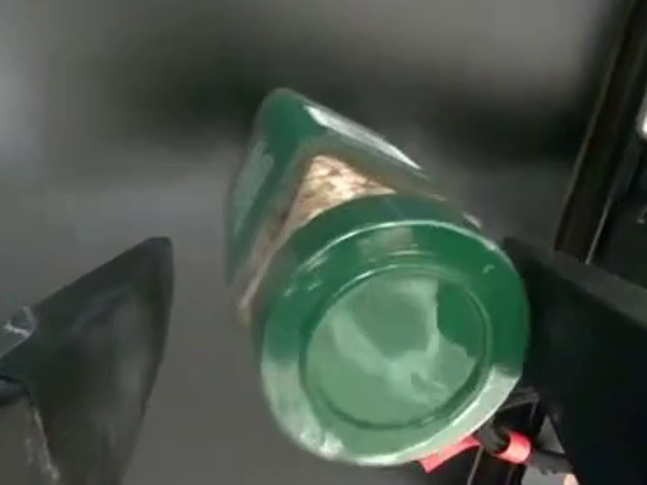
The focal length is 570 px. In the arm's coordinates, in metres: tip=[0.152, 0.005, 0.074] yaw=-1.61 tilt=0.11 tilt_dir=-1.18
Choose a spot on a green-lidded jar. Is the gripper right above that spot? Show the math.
Green-lidded jar: at (378, 303)
Spot straight below the gripper: (351, 268)
Gap right in the image ≈ 0.000 m
Gap up in the image ≈ 0.006 m, after correcting for the viewing angle (in raw pixels, the point is below the landing spot)
Image right, in the arm's axes = (cos(yaw), sin(yaw)) = (cos(-1.61), sin(-1.61)) = (-0.039, -0.999)
Image up, in the arm's axes = (-sin(yaw), cos(yaw)) = (0.999, -0.039)
Move = gap right * image right + gap up * image up = 0.000 * (-0.039, -0.999) + 0.006 * (0.999, -0.039) = (0.006, 0.000) m
Goal = tip + move = (0.152, 0.005) + (0.006, 0.000) = (0.158, 0.005) m
Length of the move = sqrt(0.006^2 + 0.000^2) = 0.006 m
Lined up (within 0.02 m)? 0.006 < 0.02, so yes
